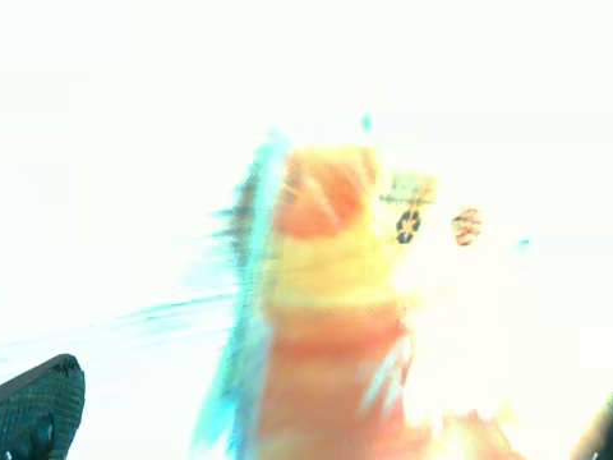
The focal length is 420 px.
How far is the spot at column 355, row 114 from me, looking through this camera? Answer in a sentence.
The spot at column 355, row 114 lies at roughly 18.5 centimetres from the camera.
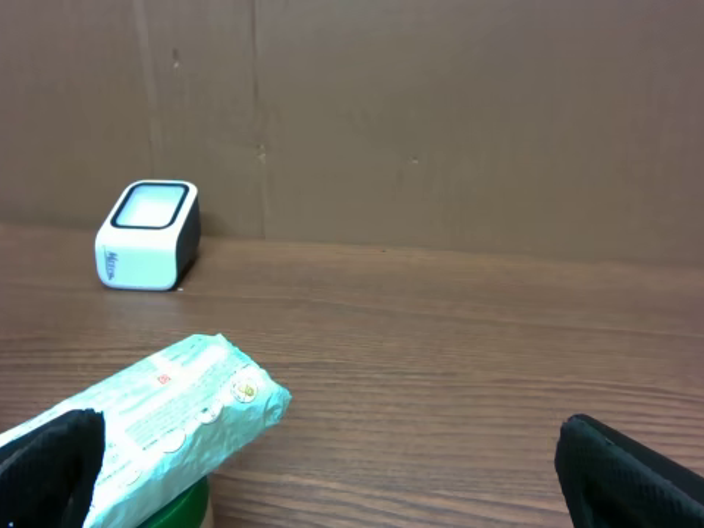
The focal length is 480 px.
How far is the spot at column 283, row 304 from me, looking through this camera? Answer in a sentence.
The spot at column 283, row 304 lies at roughly 49.2 centimetres from the camera.
